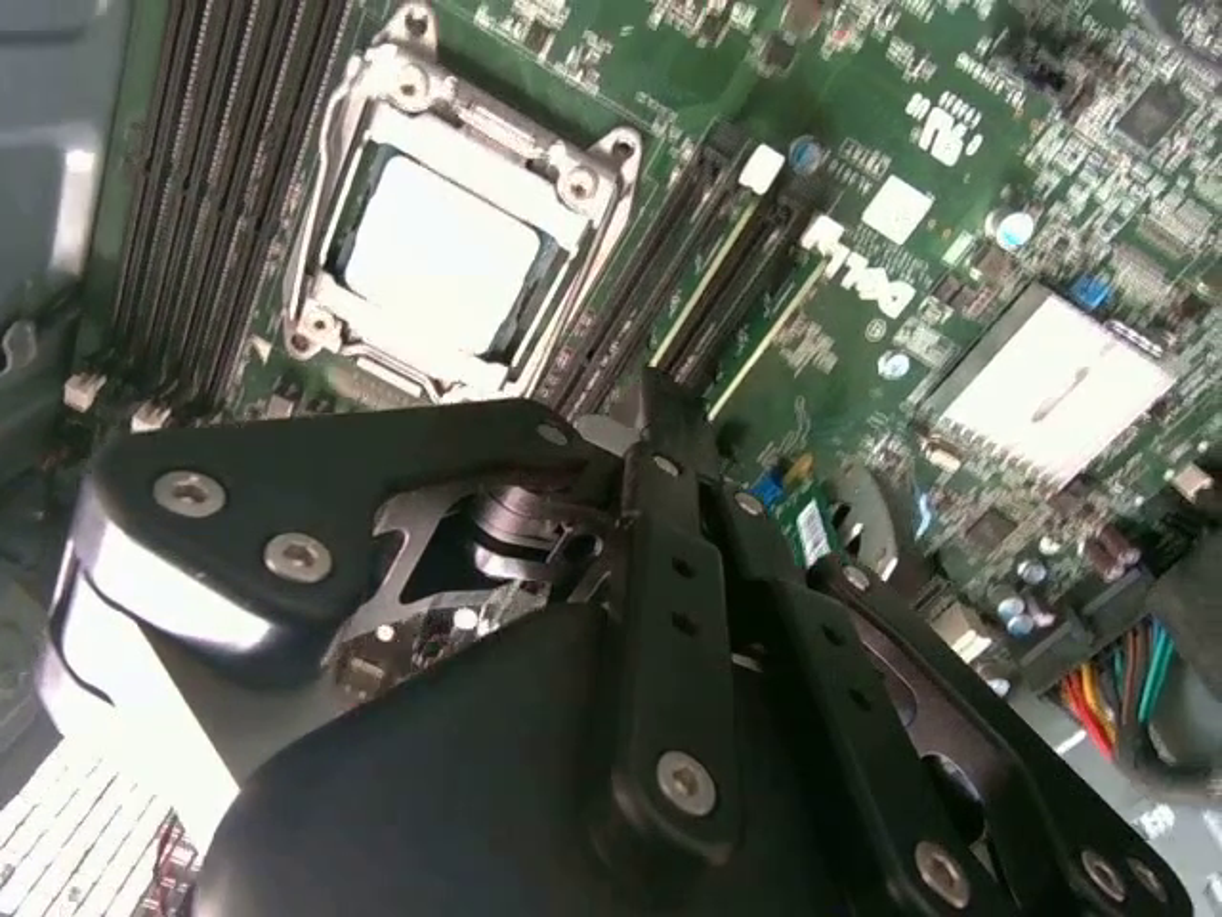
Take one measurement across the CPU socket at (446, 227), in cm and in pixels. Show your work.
True size ~ 7.6 cm
Edge pixels: (319, 157), (582, 302)
Size in pixels = sqrt((582 - 319)**2 + (302 - 157)**2) = 300 px
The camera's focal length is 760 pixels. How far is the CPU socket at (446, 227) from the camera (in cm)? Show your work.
Depth = focal length * true size / size in pixels = 760 * 7.6 / 300 = 19.3 cm
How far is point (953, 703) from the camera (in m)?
0.10
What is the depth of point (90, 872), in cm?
42.6
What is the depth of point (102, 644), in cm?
7.4
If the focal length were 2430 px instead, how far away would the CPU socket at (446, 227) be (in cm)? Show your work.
Depth = focal length * true size / size in pixels = 2430 * 7.6 / 300 = 61.6 cm
